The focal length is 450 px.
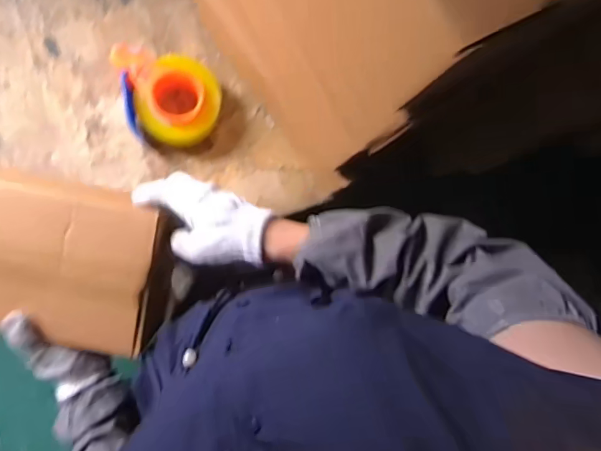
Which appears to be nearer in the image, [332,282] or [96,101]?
[332,282]

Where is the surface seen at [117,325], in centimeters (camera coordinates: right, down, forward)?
(-20.2, 11.0, 48.2)

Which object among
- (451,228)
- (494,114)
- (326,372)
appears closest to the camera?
(326,372)

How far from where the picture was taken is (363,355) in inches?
11.49

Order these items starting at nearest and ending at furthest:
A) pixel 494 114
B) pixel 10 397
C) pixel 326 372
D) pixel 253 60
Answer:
pixel 326 372 → pixel 494 114 → pixel 253 60 → pixel 10 397

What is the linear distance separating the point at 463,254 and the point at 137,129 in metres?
0.496

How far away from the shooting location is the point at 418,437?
0.769 feet

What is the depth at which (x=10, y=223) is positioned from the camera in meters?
0.459

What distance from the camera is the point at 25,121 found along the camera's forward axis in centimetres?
66.9

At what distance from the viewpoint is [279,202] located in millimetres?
722

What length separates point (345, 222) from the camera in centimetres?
43.7

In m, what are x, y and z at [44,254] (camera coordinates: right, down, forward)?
(-0.279, 0.032, 0.470)

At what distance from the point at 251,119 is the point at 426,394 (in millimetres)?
561

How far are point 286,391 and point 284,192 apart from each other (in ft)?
1.515

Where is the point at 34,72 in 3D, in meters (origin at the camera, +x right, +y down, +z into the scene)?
(-0.416, -0.240, 0.674)

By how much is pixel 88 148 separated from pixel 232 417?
554mm

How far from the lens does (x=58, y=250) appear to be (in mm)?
466

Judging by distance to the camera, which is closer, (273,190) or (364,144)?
(364,144)

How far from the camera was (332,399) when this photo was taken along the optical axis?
27.1cm

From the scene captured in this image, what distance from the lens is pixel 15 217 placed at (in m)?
0.458

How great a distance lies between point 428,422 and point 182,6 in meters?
0.714

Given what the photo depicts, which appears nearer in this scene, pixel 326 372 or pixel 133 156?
pixel 326 372

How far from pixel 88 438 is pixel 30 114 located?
0.490 meters
